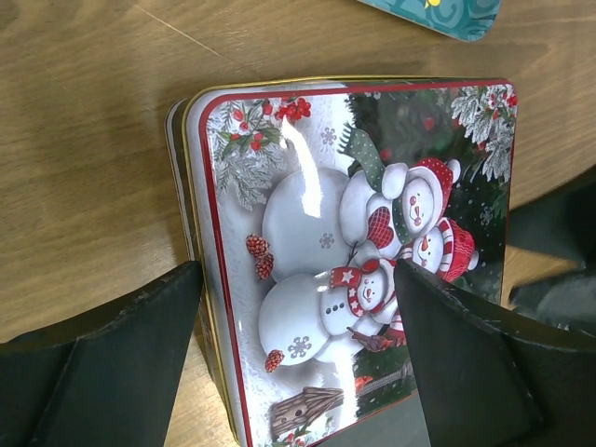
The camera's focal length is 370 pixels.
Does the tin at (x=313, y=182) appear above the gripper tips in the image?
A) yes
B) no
A
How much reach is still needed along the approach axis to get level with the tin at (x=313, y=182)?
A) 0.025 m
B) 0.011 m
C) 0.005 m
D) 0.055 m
A
